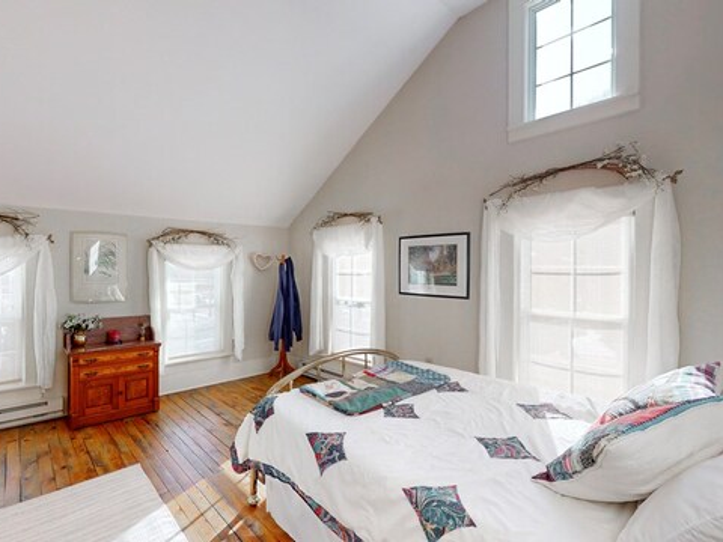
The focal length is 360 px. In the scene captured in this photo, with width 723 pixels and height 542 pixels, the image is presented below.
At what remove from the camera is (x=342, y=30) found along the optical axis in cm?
303

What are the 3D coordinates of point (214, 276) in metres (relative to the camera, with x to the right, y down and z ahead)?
(-1.94, 0.07, 4.52)

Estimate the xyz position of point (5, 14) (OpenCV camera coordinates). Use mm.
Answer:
(-2176, -1570, 1936)

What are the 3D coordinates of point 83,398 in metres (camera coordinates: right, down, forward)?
(-2.60, 1.19, 3.05)

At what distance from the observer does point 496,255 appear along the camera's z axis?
3.12 m

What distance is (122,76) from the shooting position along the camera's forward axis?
254cm

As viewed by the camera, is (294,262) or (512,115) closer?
(512,115)

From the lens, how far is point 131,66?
99.1 inches

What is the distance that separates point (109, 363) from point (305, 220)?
291cm

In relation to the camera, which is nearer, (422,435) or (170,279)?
(422,435)

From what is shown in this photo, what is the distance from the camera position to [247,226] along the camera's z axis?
15.7ft

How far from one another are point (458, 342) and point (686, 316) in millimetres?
1486

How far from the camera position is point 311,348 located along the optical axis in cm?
466

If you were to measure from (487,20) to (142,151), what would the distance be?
326 centimetres

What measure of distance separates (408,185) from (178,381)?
3.48m

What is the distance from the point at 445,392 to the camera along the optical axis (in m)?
2.43

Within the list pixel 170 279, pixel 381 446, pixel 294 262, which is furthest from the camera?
pixel 294 262

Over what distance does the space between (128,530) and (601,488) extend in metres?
2.30

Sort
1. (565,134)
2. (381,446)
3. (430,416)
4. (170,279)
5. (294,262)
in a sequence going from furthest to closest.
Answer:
(294,262)
(170,279)
(565,134)
(430,416)
(381,446)

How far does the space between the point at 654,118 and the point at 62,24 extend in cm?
385

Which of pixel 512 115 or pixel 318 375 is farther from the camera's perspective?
pixel 318 375

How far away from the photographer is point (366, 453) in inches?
61.7

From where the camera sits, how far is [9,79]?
221 cm
